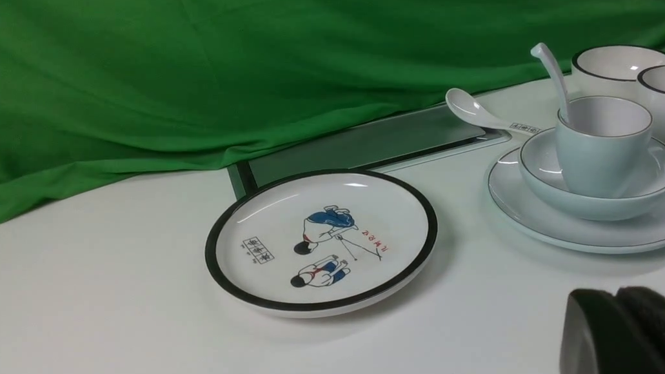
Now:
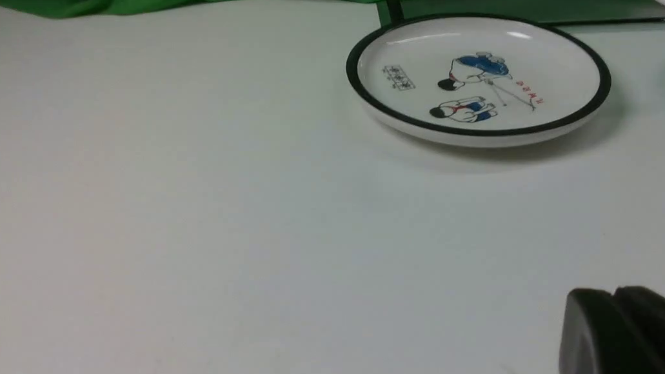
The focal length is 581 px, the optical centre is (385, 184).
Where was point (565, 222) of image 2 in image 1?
[421, 371]
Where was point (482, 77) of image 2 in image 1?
[332, 232]
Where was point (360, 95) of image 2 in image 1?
[222, 287]
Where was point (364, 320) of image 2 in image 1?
out of view
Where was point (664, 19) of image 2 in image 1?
[477, 138]
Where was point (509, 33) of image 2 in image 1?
[347, 184]
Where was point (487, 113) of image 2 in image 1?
[342, 272]
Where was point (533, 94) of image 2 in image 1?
[377, 242]
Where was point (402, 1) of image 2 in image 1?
[251, 161]
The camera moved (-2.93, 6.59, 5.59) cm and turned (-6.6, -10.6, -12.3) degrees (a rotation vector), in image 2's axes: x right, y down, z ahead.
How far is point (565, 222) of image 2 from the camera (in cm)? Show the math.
Same point in image 1: (421, 371)
Lens distortion: small
Without the rotation = (421, 371) rotated by (6.6, 10.6, 12.3) degrees = (494, 318)
Parallax in y = 318 - 222 = 96 px
Pixels from centre = 318 - 184 = 134 px
Depth = (focal length * move down - pixels from centre * move ahead) / parallax = (581 * 6.59 - 134 * 5.59) / 96 = (3828.79 - 749.06) / 96 = 3079.73 / 96 = 32.1 cm
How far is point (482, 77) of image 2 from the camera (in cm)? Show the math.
Same point in image 1: (332, 232)
Lens distortion: small
Without the rotation = (332, 232) rotated by (6.6, 10.6, 12.3) degrees = (437, 164)
Parallax in y = 164 - 77 = 87 px
Pixels from centre = 164 - 184 = -20 px
Depth = (focal length * move down - pixels from centre * move ahead) / parallax = (581 * 6.59 - (-20) * 5.59) / 87 = (3828.79 - (-111.8)) / 87 = 3940.59 / 87 = 45.3 cm
